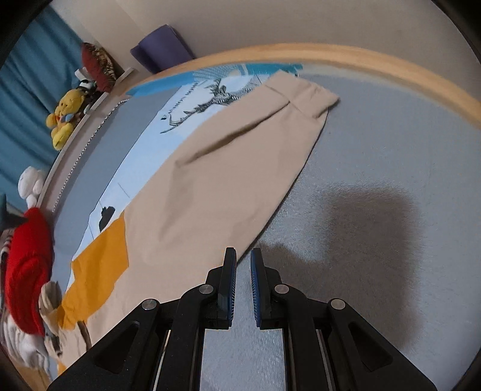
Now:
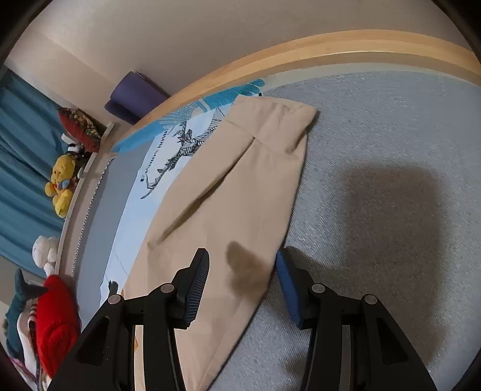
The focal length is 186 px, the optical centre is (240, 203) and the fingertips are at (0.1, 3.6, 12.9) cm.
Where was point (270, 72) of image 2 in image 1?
[310, 62]
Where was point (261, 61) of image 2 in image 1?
[305, 51]
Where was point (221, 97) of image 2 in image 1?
[262, 67]
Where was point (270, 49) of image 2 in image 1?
[313, 45]
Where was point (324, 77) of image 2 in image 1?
[350, 79]
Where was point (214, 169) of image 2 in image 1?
[250, 115]
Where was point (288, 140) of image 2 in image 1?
[315, 110]
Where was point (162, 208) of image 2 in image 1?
[193, 135]
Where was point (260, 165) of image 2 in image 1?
[291, 121]
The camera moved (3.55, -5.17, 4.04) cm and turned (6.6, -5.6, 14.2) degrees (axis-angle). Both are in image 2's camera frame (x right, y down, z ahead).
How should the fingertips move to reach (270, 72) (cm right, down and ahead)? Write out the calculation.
Same point in image 1: (310, 62)
Lens distortion: too large to triangulate
Estimated depth ≈ 17.1 cm
Right of the camera ≈ 3.4 cm
Down from the camera ≈ -15.0 cm
Offset = (right, down, depth) - fingertips = (3.4, -15.0, 17.1) - (0.1, 3.6, 12.9) = (3.3, -18.6, 4.2) cm
Is that point where the fingertips would close? no
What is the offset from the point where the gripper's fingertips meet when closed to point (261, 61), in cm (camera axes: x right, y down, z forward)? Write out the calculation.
Same point in image 1: (305, 51)
Lens distortion: too large to triangulate
Estimated depth ≈ 18.0 cm
Right of the camera ≈ 2.6 cm
Down from the camera ≈ -17.7 cm
Offset = (right, down, depth) - fingertips = (2.6, -17.7, 18.0) - (0.1, 3.6, 12.9) = (2.5, -21.3, 5.1) cm
Is that point where the fingertips would close? no
